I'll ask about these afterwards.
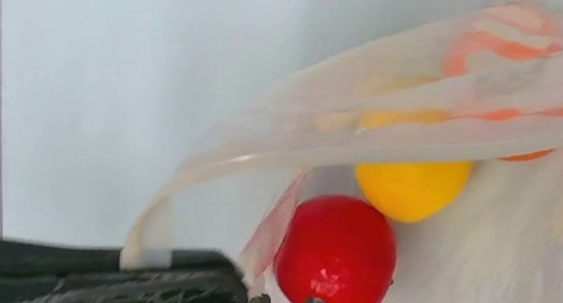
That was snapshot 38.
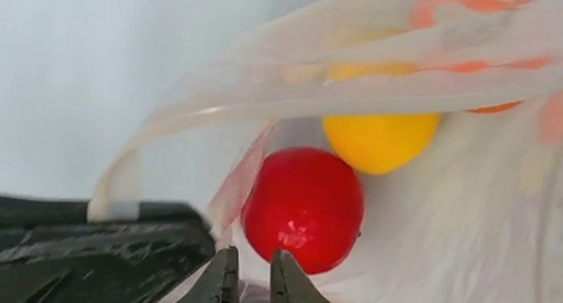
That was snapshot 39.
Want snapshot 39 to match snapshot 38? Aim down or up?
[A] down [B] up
[B]

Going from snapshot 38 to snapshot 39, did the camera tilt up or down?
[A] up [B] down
[B]

